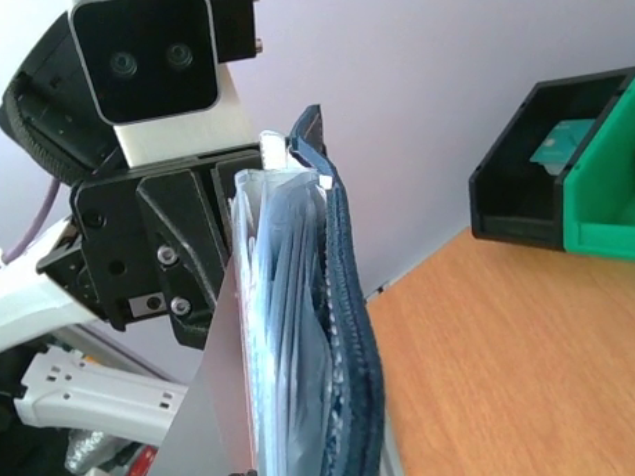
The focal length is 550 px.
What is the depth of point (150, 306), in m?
0.229
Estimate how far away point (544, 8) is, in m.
0.600
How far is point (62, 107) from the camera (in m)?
0.249
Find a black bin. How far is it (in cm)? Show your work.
Position in the image: (515, 195)
Endpoints: (504, 241), (573, 78)
Size in the image = √((573 − 504)² + (241 − 78)²) = 177 px
Actual size ≈ 18.5 cm
Distance = focal length × actual size ÷ size in the image = 550 × 18.5 ÷ 177 = 57.5 cm
